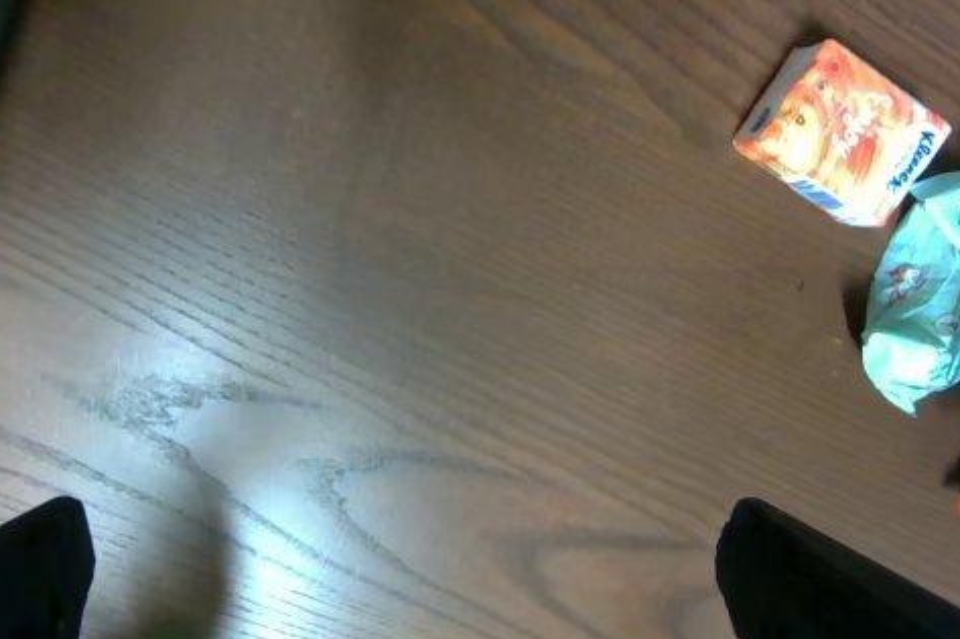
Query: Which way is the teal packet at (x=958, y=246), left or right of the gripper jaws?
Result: right
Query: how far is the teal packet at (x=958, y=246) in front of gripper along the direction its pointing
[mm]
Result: 214 millimeters
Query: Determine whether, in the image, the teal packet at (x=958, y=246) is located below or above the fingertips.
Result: above
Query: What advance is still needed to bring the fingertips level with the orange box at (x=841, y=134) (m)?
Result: 0.212 meters
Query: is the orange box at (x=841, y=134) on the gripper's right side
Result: yes
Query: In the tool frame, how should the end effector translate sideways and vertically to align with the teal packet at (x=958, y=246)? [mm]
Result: right: 259 millimeters; down: 38 millimeters
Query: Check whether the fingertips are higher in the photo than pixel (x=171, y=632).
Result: yes
